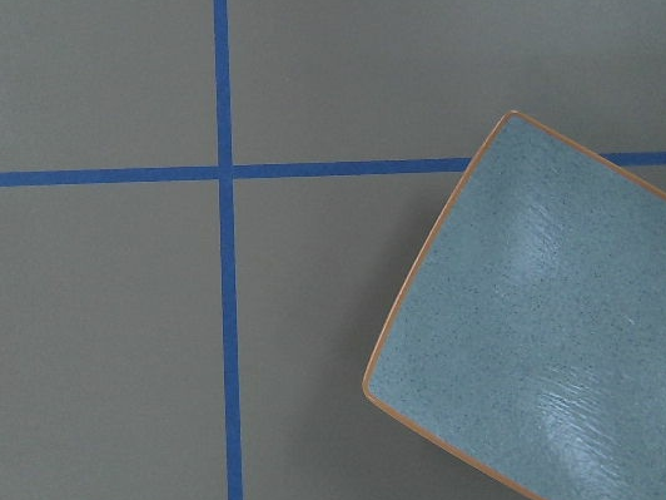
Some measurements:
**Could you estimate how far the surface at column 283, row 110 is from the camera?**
Approx. 42.9 cm.

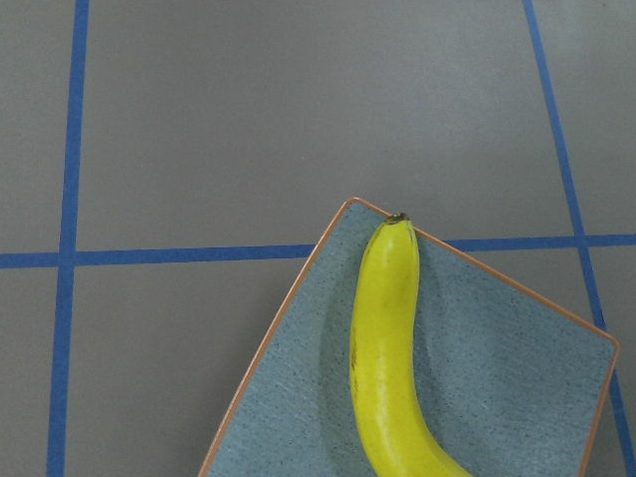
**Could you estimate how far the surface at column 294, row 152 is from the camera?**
Approx. 37.0 cm.

